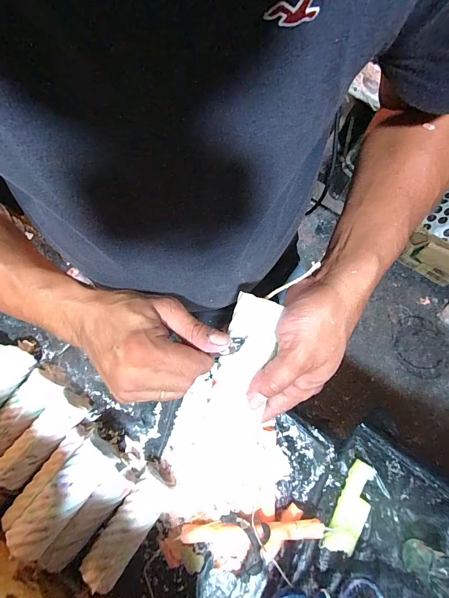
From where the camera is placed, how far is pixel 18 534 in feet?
1.169

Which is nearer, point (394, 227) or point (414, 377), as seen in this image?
point (394, 227)

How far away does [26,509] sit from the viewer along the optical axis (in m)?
0.381

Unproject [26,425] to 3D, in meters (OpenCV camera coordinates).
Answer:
(-0.298, 0.191, 0.443)

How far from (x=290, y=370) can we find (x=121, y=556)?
1.219 ft

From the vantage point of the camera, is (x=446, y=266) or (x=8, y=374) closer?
(x=8, y=374)

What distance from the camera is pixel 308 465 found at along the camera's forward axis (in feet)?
1.508

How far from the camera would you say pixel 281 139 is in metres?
0.174

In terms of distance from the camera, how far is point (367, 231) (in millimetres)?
250

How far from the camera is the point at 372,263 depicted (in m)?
0.232

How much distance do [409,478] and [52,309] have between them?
556mm

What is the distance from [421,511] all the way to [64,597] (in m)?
0.511

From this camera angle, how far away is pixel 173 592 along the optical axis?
402mm

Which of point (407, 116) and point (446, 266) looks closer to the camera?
point (407, 116)

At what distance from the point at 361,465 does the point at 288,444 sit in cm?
11.4

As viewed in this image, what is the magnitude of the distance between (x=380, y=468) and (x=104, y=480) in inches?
16.33

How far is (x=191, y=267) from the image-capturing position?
0.805 feet

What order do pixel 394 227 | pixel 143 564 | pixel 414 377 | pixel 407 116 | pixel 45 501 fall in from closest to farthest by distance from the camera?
1. pixel 394 227
2. pixel 407 116
3. pixel 45 501
4. pixel 143 564
5. pixel 414 377

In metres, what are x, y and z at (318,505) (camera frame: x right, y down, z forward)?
(0.143, 0.313, 0.445)

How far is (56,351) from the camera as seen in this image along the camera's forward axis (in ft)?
1.673

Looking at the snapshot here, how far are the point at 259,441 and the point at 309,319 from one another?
327 millimetres

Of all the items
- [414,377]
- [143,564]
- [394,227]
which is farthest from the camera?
[414,377]

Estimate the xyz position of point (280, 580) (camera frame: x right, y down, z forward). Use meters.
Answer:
(0.078, 0.397, 0.414)
